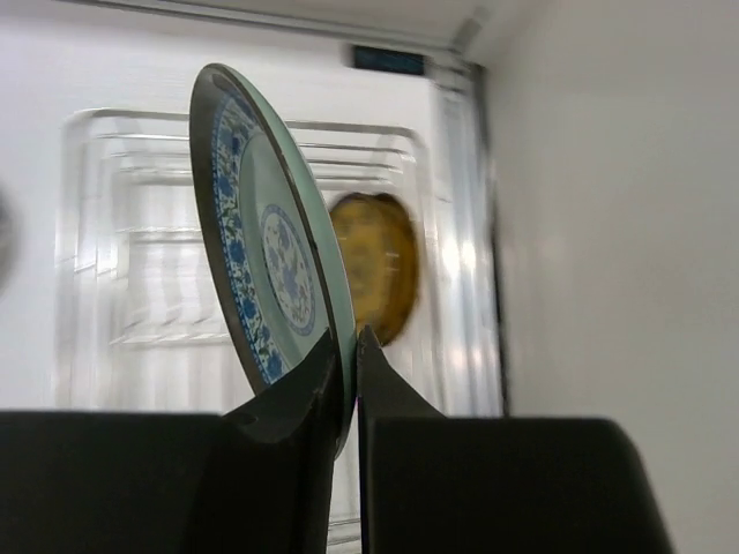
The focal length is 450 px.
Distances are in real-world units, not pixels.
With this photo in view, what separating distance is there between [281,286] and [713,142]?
1.156ft

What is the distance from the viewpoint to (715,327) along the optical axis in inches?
13.27

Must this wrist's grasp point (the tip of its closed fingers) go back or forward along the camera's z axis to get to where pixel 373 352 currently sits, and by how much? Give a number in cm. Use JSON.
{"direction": "back", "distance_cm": 3.5}

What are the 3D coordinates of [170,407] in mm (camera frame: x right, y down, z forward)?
(-203, 126, 457)

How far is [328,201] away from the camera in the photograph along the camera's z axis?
0.526 metres

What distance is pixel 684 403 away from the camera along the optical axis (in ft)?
1.178

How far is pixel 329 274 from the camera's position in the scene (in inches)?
4.75

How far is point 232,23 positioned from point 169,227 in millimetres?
261

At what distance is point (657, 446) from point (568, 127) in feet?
1.127

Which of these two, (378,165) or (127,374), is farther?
(378,165)

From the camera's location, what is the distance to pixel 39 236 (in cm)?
45.3

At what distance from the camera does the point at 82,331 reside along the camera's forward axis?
0.449 meters

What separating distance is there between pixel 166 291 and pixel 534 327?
43.5 centimetres

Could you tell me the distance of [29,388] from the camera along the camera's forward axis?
43.2 cm

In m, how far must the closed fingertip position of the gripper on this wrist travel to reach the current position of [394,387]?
0.059

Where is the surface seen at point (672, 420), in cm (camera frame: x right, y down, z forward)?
(25.0, 11.3, 36.9)

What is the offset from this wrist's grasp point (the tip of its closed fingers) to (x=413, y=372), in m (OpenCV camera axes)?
(0.057, 0.085, 0.369)

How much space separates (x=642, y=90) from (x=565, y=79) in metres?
0.126

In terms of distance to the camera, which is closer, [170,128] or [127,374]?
[127,374]

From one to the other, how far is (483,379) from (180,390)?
1.145 feet

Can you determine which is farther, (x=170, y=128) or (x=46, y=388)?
(x=170, y=128)

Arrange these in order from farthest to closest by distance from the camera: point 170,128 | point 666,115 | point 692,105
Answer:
point 170,128, point 666,115, point 692,105

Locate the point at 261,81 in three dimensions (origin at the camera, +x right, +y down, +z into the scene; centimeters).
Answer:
(-12.8, -23.9, 53.0)

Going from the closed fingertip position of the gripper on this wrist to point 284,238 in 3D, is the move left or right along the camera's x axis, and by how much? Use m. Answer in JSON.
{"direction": "left", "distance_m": 0.029}

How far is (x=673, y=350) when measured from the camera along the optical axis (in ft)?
1.214

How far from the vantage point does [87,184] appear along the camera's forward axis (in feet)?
1.544

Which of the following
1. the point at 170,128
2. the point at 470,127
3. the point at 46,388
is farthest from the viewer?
the point at 470,127
